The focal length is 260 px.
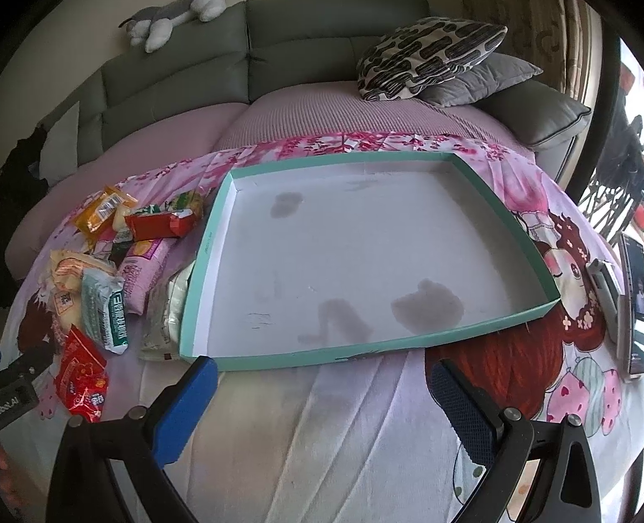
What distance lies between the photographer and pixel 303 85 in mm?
761

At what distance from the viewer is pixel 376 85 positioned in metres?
0.491

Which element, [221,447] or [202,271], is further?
[202,271]

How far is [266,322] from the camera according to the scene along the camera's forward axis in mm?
185

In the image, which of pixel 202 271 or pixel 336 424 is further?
pixel 202 271

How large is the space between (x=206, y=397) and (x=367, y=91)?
2.096 ft

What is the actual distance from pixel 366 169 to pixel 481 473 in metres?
0.324

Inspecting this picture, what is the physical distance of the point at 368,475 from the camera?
11.0 cm

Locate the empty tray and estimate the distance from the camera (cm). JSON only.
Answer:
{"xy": [209, 239], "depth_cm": 21.8}

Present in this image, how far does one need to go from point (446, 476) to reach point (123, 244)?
1.280 feet

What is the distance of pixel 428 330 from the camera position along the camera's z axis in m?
0.169

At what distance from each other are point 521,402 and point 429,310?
0.105m

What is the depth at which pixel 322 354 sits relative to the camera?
0.146 meters

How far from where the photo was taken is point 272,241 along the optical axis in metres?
0.239

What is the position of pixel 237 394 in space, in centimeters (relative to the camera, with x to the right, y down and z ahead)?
(-5.8, 8.9, 15.1)

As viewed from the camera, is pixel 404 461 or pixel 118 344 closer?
pixel 404 461

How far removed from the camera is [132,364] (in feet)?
0.543

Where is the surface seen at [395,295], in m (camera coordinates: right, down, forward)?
(0.056, 0.025, 0.190)
